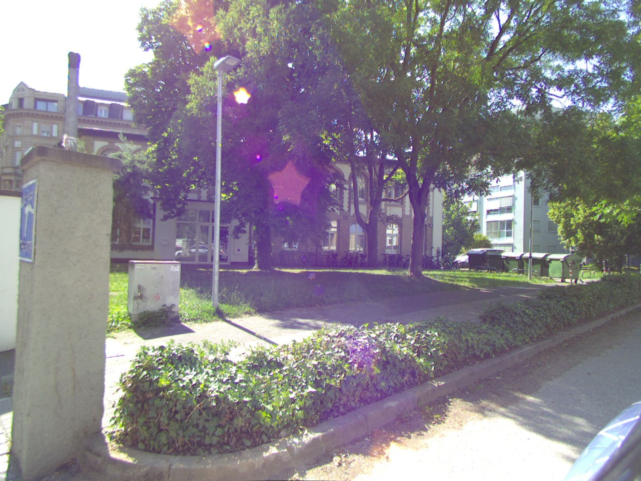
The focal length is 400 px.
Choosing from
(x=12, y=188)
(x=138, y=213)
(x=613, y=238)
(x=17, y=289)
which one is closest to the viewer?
(x=17, y=289)

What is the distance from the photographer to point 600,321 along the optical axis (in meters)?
8.54

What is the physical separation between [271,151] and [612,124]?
9665 mm

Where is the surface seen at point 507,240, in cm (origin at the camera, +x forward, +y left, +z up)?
(5469, -2472, 2)

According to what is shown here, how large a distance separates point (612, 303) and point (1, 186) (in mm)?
56613

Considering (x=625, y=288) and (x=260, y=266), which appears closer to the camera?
(x=625, y=288)

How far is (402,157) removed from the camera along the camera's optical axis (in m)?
14.0

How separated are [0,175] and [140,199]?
3712cm

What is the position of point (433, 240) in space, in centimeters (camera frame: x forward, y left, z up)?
(3090, -850, 0)

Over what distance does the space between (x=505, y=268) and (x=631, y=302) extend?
13.8 m

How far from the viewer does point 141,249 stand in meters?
23.4

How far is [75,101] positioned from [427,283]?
1267cm

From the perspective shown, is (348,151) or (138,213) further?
(138,213)

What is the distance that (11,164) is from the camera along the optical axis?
149 feet

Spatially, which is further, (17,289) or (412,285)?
(412,285)

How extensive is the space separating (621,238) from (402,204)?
62.5ft

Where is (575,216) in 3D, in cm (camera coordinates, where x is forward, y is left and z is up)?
(3671, -2239, 204)

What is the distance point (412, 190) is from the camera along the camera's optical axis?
1406 cm

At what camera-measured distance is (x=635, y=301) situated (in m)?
12.1

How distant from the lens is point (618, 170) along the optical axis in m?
10.7

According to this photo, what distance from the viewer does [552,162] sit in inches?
362

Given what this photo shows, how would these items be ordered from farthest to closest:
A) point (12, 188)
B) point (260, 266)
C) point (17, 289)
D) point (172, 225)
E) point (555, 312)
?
point (12, 188) > point (172, 225) > point (260, 266) > point (17, 289) > point (555, 312)

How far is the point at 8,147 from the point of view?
149 feet
